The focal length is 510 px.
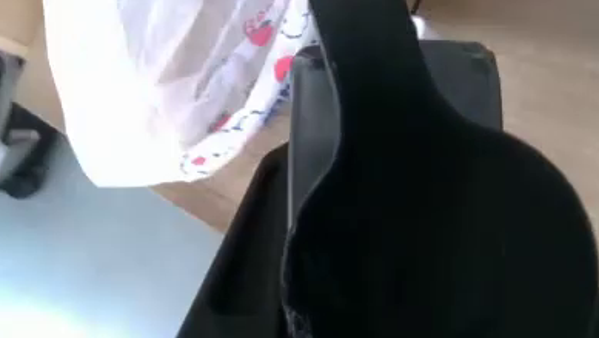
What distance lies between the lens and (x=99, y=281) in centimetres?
182.5

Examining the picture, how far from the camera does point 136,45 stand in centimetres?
55.4

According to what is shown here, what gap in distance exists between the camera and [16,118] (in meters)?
1.92

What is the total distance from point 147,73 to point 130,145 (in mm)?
97

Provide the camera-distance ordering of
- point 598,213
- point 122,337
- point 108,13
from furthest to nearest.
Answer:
point 122,337
point 108,13
point 598,213

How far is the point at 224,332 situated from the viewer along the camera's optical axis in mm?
78

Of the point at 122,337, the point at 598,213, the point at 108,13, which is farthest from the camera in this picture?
the point at 122,337

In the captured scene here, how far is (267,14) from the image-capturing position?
53.5 centimetres

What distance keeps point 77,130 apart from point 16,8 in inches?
17.80

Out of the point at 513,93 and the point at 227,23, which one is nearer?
the point at 513,93

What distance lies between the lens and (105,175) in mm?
487

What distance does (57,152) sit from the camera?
2.14 metres

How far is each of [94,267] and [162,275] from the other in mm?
352

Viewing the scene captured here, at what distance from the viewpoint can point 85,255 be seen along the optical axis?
6.227 feet

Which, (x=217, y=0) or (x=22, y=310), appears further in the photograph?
(x=22, y=310)

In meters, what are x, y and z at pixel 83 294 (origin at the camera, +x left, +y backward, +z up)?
(0.779, -1.857, -0.454)

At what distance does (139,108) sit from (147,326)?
51.06 inches

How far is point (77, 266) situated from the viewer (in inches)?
75.27

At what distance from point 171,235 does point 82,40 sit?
128.7 cm

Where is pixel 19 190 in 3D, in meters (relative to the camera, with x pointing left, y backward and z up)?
(1.101, -2.043, -0.086)

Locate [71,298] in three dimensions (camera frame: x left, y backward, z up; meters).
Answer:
(0.837, -1.888, -0.478)

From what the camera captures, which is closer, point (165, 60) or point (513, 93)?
point (513, 93)

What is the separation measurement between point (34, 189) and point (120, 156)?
1815 millimetres
